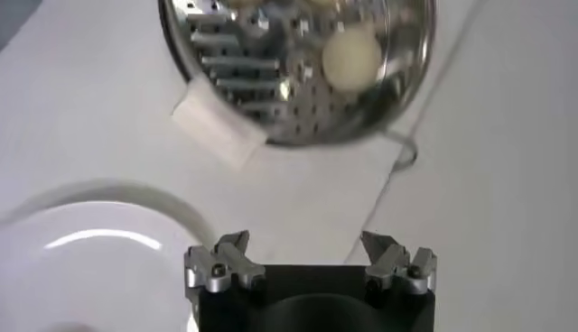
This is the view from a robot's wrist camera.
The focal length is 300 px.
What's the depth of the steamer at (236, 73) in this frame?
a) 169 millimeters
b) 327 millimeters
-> b) 327 millimeters
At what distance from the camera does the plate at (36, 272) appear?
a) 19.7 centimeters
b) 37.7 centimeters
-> b) 37.7 centimeters
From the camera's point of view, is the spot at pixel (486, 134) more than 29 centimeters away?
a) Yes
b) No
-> a) Yes
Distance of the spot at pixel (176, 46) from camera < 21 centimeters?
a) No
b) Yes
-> a) No
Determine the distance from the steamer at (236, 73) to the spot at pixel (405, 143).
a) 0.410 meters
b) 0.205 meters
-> a) 0.410 meters
